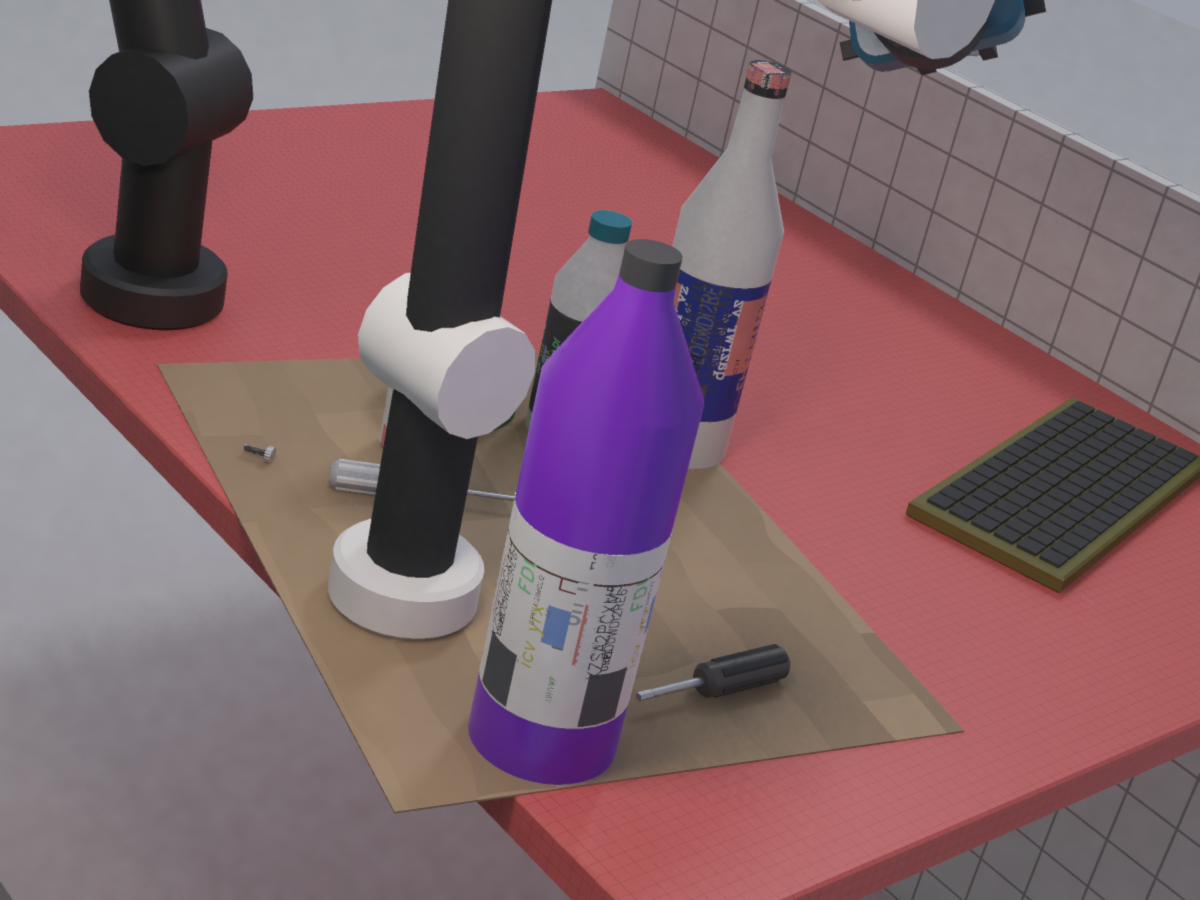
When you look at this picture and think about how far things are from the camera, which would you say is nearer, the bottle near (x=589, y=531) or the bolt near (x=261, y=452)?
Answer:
The bottle
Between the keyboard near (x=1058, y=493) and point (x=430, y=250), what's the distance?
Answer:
0.63 m
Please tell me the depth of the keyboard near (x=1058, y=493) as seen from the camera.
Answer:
1.52 m
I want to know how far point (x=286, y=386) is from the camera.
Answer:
1.46 m
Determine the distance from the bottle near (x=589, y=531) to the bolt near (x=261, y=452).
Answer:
0.40 m
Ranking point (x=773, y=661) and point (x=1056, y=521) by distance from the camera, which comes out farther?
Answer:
Point (x=1056, y=521)
